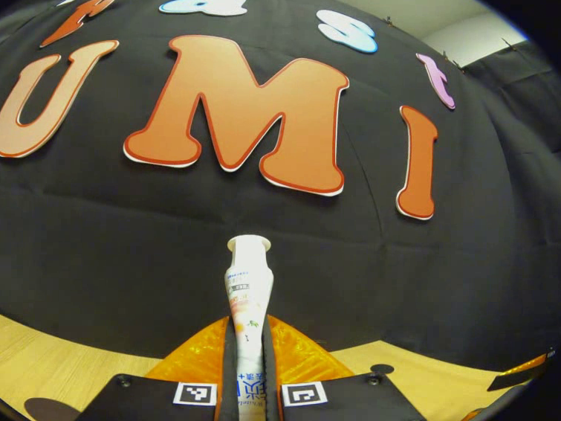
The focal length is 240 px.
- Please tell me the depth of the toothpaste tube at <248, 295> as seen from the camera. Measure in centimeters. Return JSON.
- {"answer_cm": 12.4}
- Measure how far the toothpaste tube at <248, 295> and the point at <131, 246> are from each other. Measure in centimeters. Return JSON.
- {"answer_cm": 27.9}
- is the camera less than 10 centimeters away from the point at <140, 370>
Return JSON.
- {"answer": false}
